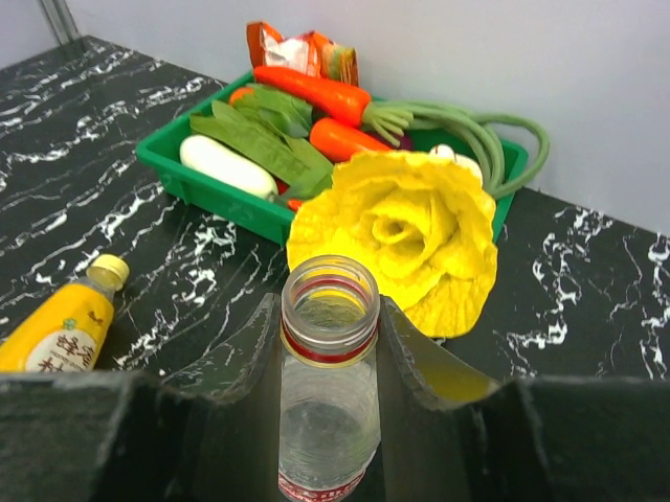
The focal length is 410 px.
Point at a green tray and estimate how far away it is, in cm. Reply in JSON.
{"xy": [262, 217], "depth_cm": 40.2}
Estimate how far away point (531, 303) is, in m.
0.407
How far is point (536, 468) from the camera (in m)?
0.037
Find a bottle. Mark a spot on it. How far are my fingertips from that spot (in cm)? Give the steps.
Where the fingertips would meet: pixel (334, 308), depth ≈ 14.9 cm
Bottle: pixel (61, 337), depth ≈ 29.4 cm
Ahead = object depth - fingertip depth = 29.4 - 14.9 = 14.5 cm
Right of the fingertips ≈ -20.0 cm
Down from the fingertips ≈ 4.0 cm
Distance = √(ahead² + right² + down²) = √(14.5² + (-20.0)² + 4.0²) = 25.0 cm
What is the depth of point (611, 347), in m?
0.380
